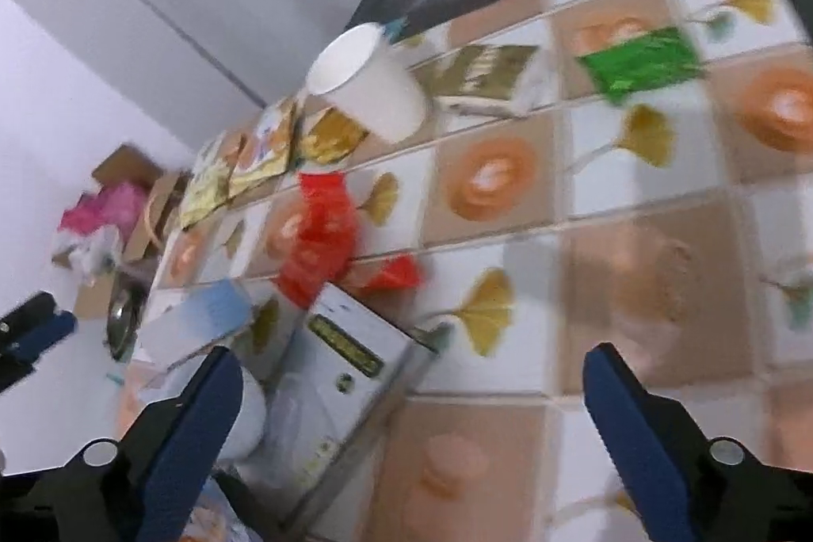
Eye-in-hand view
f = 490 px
Is it true that the green packet at pixel 650,61 is anywhere but the left half of the image? Return JSON.
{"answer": "yes"}
In the camera image, which one lacks the other on its left side: the green packet at pixel 650,61 or the white paper cup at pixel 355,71? Return JSON.
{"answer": "the white paper cup"}
